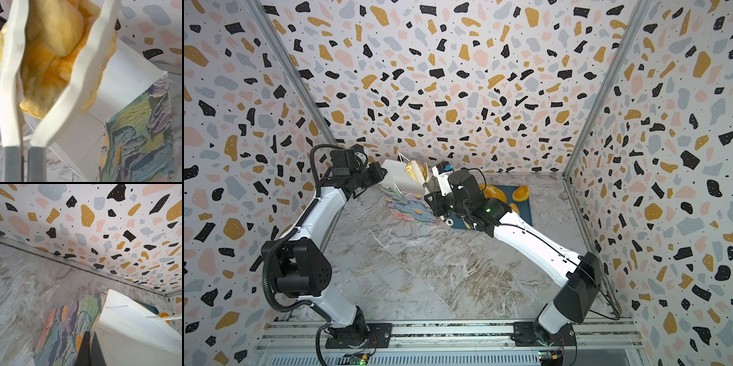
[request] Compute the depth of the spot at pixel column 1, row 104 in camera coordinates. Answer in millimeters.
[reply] 80
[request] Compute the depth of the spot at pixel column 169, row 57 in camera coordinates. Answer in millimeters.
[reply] 606
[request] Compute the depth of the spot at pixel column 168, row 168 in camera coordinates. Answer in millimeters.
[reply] 369
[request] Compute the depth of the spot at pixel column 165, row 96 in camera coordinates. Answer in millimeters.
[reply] 248
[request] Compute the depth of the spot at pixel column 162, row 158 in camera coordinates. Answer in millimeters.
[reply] 327
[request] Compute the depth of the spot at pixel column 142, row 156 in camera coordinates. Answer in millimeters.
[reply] 277
